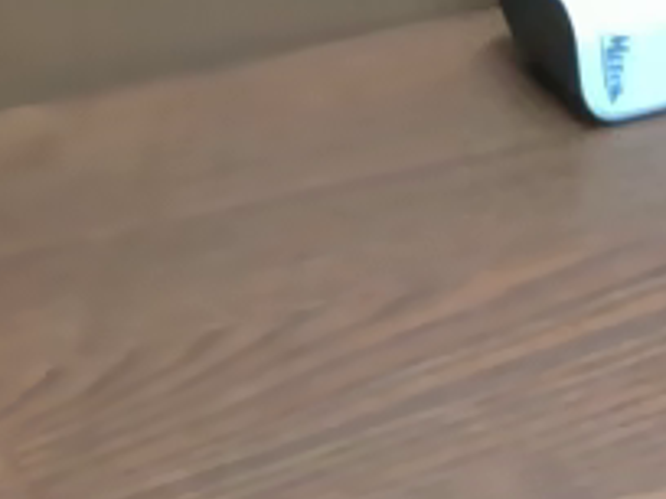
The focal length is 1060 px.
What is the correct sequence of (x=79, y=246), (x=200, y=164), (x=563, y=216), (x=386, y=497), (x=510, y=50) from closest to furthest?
(x=386, y=497) < (x=563, y=216) < (x=79, y=246) < (x=200, y=164) < (x=510, y=50)

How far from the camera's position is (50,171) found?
53.2cm

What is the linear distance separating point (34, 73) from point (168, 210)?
0.588ft

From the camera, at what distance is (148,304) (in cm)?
42.3

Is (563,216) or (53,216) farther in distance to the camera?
(53,216)

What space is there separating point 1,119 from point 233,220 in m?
0.198

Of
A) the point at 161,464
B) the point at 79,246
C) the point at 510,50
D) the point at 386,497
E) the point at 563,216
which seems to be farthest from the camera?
the point at 510,50

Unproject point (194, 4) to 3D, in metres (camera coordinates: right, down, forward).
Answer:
(-0.081, -0.141, 0.601)

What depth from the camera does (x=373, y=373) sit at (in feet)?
1.224

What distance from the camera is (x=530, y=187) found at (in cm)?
45.9

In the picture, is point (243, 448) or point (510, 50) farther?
point (510, 50)

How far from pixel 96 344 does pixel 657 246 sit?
218 millimetres

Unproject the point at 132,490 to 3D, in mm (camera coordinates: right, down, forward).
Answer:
(-65, 77, 341)

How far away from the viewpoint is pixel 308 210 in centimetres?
46.7

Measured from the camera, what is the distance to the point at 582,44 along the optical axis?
472 mm

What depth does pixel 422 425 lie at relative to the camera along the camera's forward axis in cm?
34.9

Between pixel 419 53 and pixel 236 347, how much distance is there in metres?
0.257

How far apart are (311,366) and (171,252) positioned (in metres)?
0.103

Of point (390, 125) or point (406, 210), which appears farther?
point (390, 125)

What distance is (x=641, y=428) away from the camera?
1.105ft

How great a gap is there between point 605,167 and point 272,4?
0.235 metres

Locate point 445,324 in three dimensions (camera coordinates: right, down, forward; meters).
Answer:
(0.040, 0.027, 0.390)

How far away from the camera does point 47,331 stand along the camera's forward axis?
0.417 m
